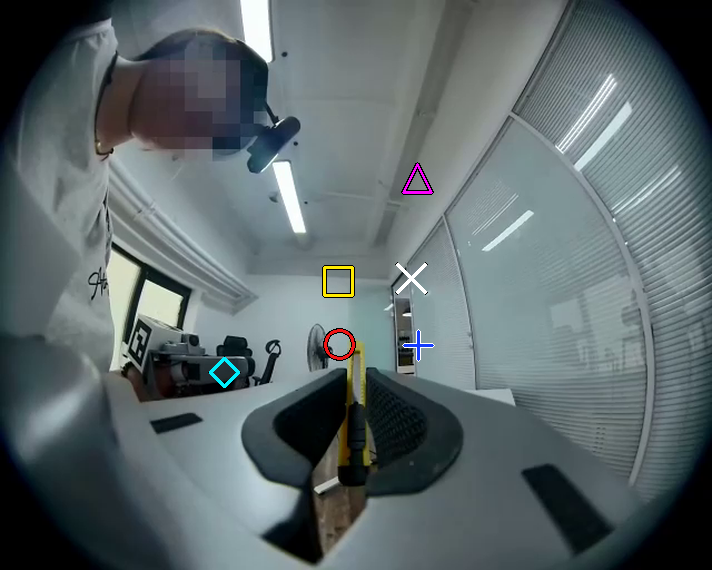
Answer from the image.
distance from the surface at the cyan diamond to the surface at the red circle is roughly 2.84 metres
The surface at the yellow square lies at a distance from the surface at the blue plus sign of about 1.91 metres.
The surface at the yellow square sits 3.25 metres from the camera.
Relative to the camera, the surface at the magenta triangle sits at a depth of 2.05 metres.
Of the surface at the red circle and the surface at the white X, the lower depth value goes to the surface at the white X.
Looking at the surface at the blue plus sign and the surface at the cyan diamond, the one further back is the surface at the blue plus sign.
